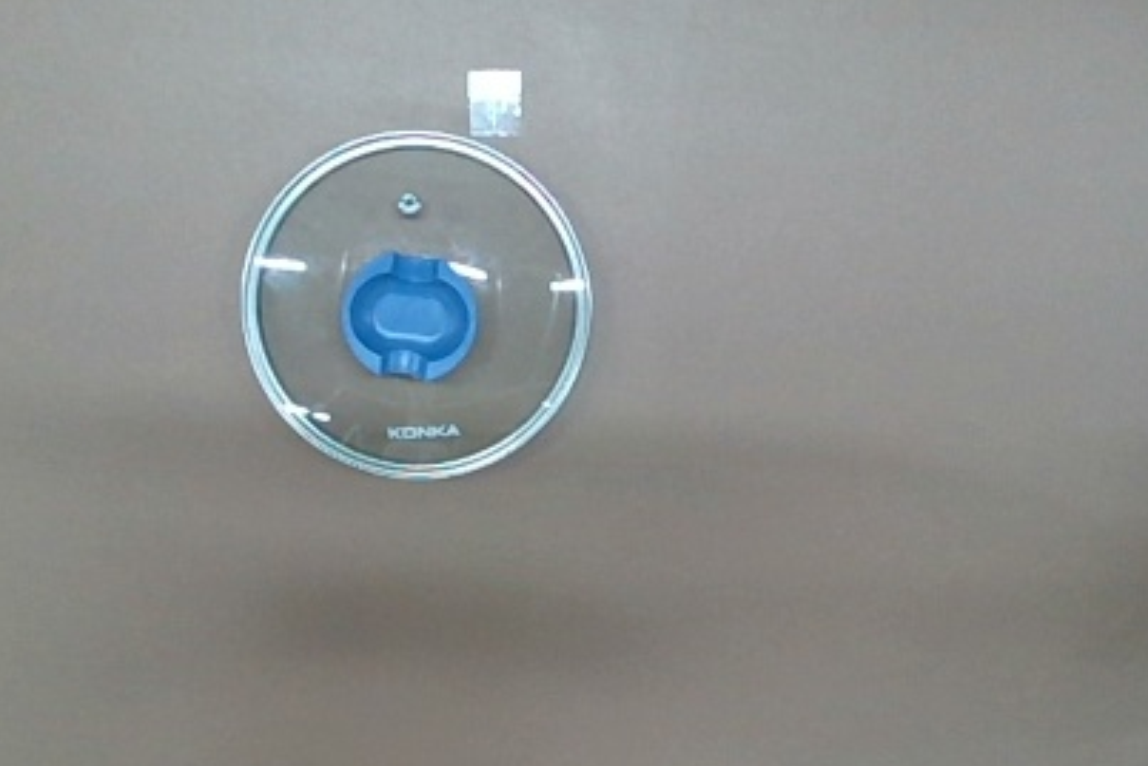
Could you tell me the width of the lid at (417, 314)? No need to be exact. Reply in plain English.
Close to 17 cm.
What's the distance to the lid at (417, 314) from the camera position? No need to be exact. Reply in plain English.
It's about 50 cm away.
